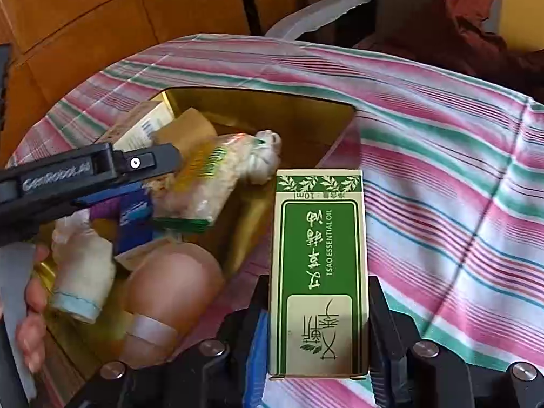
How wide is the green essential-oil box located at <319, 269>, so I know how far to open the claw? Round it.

3 centimeters

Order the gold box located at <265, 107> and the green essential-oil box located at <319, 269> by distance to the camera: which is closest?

the green essential-oil box

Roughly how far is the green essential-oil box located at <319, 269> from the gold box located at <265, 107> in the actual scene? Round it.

25 centimeters

